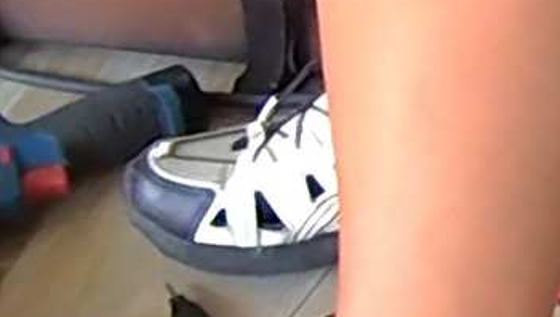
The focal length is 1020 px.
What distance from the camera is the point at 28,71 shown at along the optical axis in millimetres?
793

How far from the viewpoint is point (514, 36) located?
26.1 cm

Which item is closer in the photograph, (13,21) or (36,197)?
(36,197)

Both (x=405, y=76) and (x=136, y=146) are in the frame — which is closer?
(x=405, y=76)

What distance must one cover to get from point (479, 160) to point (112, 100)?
1.452 ft

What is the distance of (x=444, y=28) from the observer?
0.260m

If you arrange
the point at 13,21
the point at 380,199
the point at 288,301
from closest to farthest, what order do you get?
the point at 380,199, the point at 288,301, the point at 13,21

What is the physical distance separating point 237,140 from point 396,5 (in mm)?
338

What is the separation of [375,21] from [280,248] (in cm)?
32.2

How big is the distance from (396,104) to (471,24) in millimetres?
30

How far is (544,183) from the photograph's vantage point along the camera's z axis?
0.926ft

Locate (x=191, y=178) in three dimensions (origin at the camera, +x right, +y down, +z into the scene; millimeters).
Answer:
(-49, 11, 575)

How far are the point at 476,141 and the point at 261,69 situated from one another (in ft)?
1.472

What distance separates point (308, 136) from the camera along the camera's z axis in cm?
55.5

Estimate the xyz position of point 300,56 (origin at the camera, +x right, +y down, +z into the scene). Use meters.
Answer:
(0.014, -0.069, 0.699)

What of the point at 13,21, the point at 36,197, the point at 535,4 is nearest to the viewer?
the point at 535,4

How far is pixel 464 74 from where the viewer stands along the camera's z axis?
0.264 m

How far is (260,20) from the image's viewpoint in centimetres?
68.1

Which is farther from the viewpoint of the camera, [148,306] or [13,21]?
[13,21]

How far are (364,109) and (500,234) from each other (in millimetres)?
52

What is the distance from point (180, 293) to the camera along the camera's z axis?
58.7cm

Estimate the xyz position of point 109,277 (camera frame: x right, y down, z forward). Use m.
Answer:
(-0.101, 0.071, 0.624)

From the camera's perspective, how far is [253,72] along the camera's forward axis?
719 mm
